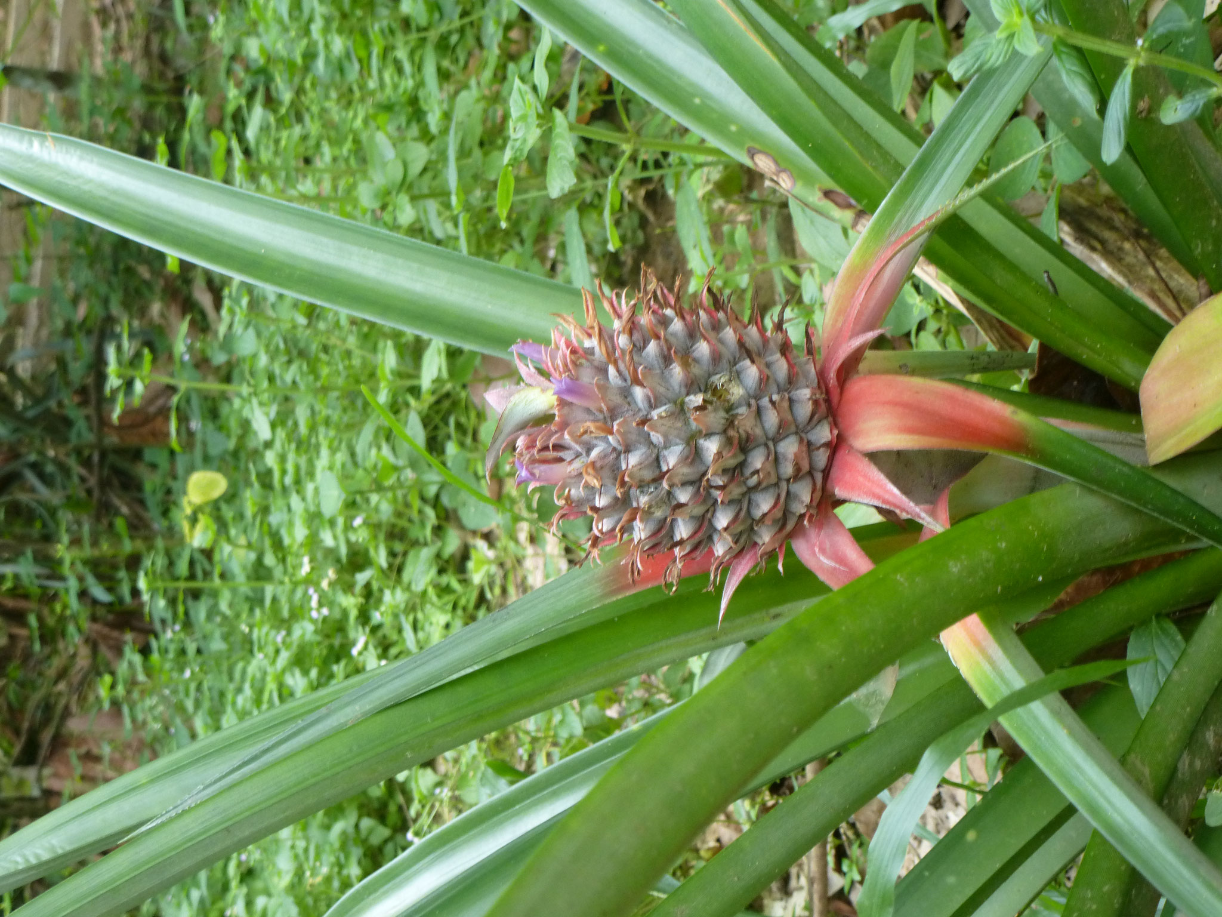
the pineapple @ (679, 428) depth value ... 17.9 inches.
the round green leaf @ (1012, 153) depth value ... 22.1 inches.
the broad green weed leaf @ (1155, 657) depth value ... 19.5 inches.
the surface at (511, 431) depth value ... 19.0 inches.
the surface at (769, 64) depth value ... 19.2 inches.
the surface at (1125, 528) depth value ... 18.4 inches.
